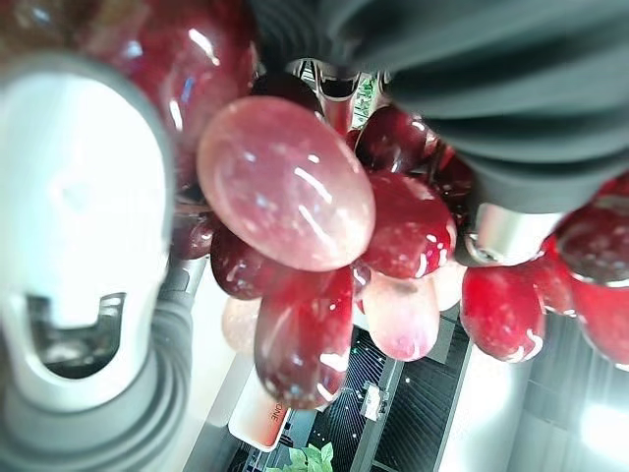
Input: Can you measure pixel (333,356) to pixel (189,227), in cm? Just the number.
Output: 5.9
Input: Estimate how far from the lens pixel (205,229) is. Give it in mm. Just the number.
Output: 97
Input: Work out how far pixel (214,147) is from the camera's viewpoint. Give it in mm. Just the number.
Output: 61
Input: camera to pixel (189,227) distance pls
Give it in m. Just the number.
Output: 0.097
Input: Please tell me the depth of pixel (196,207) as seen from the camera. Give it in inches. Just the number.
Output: 3.2
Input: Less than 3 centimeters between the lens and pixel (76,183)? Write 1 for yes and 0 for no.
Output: 0
